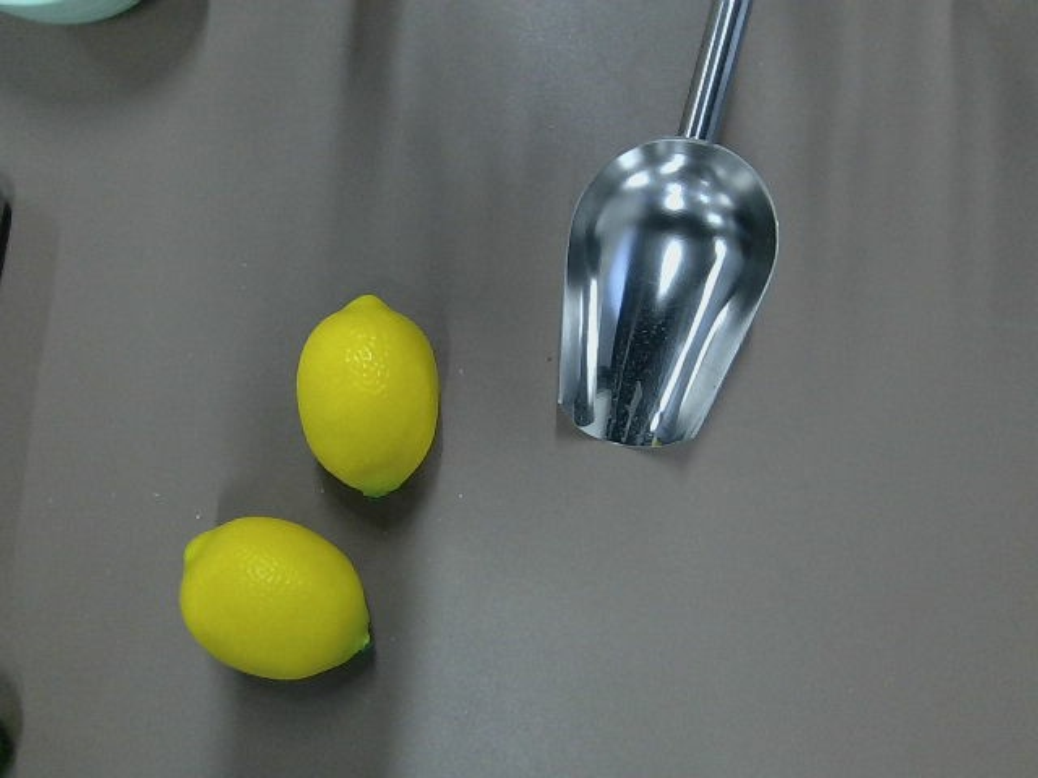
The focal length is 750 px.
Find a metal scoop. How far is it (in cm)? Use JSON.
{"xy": [675, 227], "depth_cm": 35.4}
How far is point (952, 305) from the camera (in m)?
0.387
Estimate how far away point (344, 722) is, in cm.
37.9
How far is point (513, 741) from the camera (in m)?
0.378
